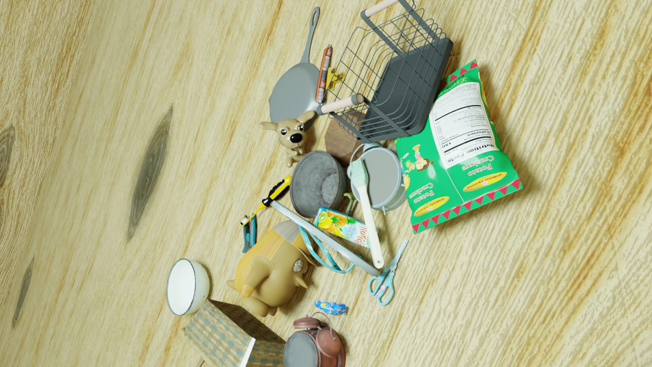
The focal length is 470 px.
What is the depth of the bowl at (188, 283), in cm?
128.9
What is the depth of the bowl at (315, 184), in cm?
100.3
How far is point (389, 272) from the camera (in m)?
0.880
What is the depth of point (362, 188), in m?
0.882
